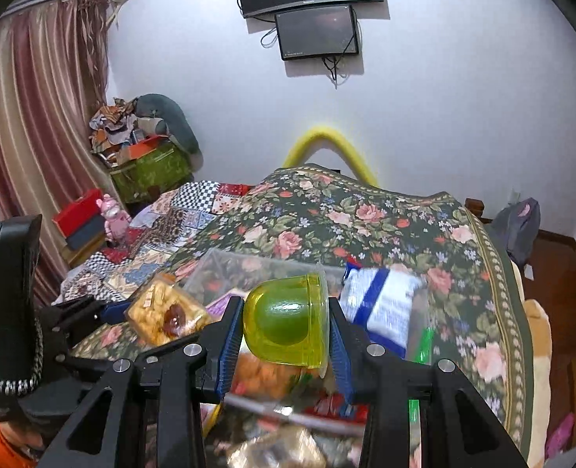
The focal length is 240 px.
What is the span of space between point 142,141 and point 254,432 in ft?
4.639

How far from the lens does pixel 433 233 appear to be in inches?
14.40

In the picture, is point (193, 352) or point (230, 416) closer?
point (193, 352)

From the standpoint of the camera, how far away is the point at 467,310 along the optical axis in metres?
0.231

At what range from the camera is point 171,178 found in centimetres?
127.6

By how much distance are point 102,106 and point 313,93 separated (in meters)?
1.456

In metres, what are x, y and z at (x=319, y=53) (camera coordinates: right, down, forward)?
(0.139, -0.782, 0.827)

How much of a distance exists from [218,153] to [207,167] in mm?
140

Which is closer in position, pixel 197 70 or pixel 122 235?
pixel 122 235

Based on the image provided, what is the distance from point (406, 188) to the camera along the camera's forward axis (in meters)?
1.121

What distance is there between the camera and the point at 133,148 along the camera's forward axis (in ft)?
3.496

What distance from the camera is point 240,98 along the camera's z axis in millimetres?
1115

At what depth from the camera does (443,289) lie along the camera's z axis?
0.883ft

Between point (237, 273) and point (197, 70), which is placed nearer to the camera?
point (237, 273)

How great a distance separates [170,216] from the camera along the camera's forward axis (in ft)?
2.644

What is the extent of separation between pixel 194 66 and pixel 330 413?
1.519 m

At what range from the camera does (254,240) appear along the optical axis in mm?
370

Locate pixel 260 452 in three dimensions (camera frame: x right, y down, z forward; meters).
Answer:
(-0.019, 0.156, 0.119)

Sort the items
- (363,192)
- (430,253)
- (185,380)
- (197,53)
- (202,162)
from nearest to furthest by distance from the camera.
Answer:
1. (185,380)
2. (430,253)
3. (363,192)
4. (197,53)
5. (202,162)

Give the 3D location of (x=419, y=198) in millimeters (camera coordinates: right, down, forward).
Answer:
(294, -83, 483)

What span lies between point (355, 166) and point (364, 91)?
38.4 cm

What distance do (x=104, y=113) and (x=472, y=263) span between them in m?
1.916

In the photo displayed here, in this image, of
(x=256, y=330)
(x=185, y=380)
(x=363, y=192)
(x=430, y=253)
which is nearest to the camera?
(x=185, y=380)
